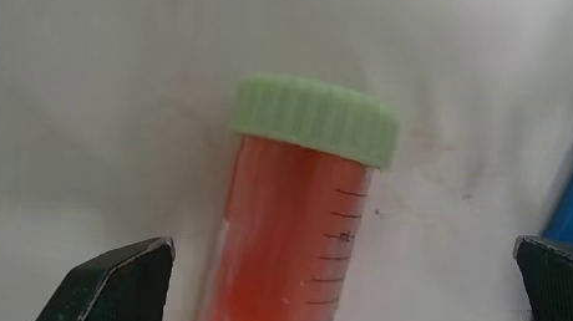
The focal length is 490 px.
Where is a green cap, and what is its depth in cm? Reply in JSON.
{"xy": [302, 111], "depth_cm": 8.9}
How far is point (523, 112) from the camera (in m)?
0.120
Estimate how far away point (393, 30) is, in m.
0.108
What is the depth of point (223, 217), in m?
0.104
